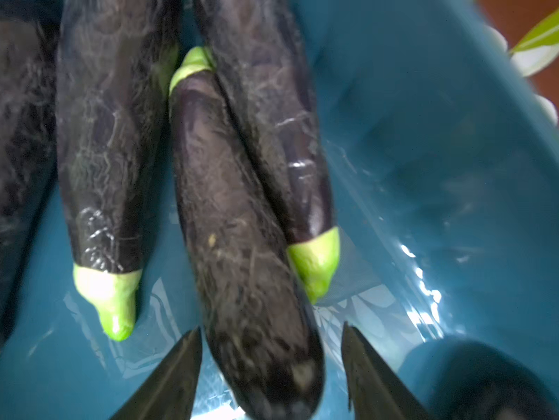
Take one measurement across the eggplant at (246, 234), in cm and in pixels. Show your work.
Real span ≈ 3.5 cm
Endpoints: (189, 257), (277, 223)
Span in the image = √((277 - 189)² + (257 - 223)²) = 94 px
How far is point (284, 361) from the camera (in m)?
0.07
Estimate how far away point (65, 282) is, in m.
0.11
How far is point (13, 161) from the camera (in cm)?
9.0
